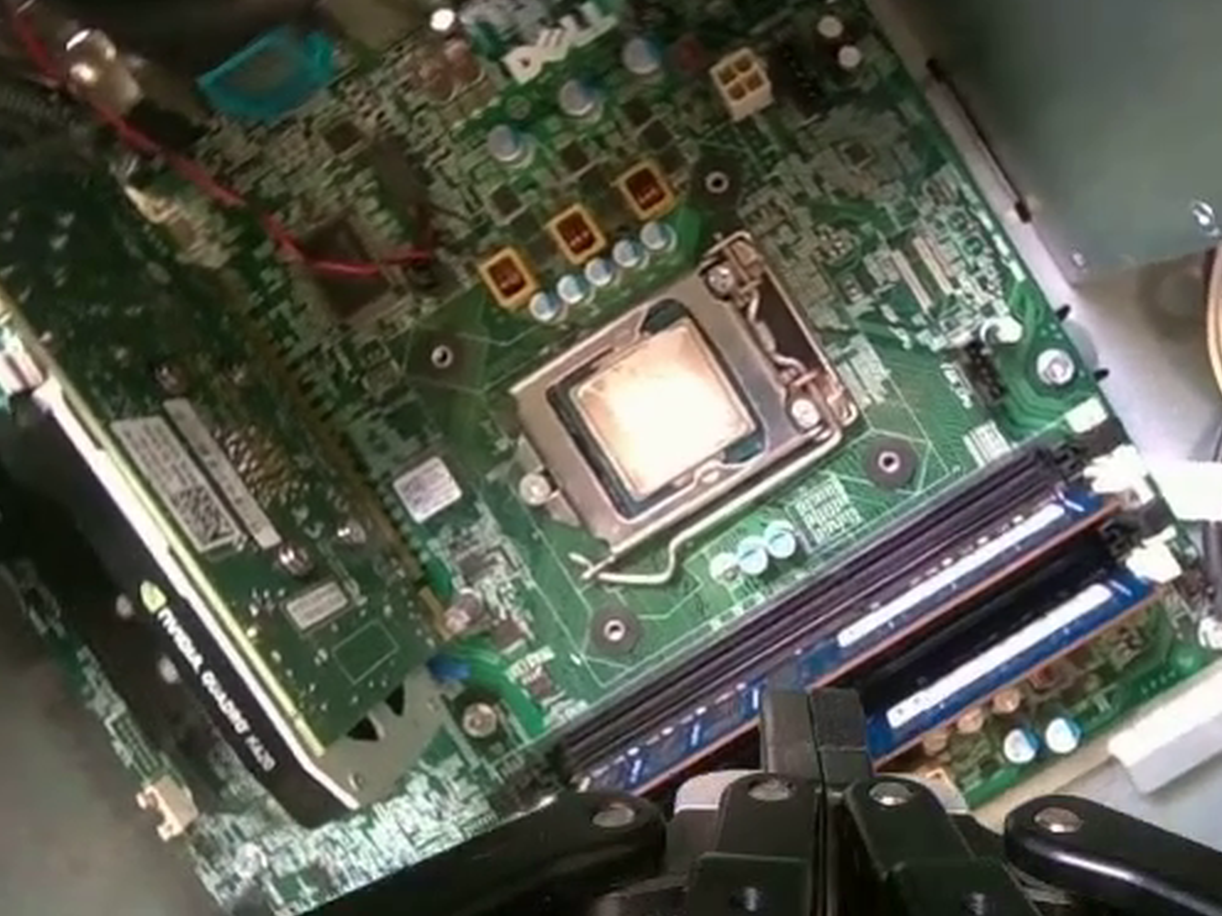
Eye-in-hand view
| the CPU socket tip-to-tip length | 7.2 cm |
| the CPU socket est. width | 5.0 cm |
| the CPU socket range from camera | 22.1 cm |
